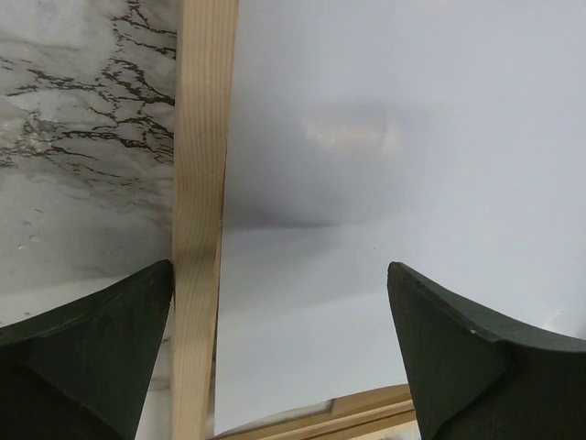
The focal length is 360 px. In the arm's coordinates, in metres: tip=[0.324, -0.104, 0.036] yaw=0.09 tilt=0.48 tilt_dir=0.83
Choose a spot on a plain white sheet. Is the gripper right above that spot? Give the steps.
Plain white sheet: at (409, 132)
Where the gripper would land: (264, 241)
Offset right in the picture ≈ 0.069 m
Offset up in the picture ≈ 0.045 m
Picture right, in the arm's axes = (cos(yaw), sin(yaw)) = (cos(0.09), sin(0.09)) = (0.996, 0.090)
Picture up, in the arm's axes = (-sin(yaw), cos(yaw)) = (-0.090, 0.996)
Move = offset right × picture right + offset up × picture up = 0.069 × (0.996, 0.090) + 0.045 × (-0.090, 0.996) = (0.065, 0.051) m
New position = tip + move = (0.324, -0.104) + (0.065, 0.051) = (0.389, -0.053) m
Distance to move = √(0.065² + 0.051²) = 0.083 m
Lined up (within 0.02 m)? 0.083 ≥ 0.02, so no
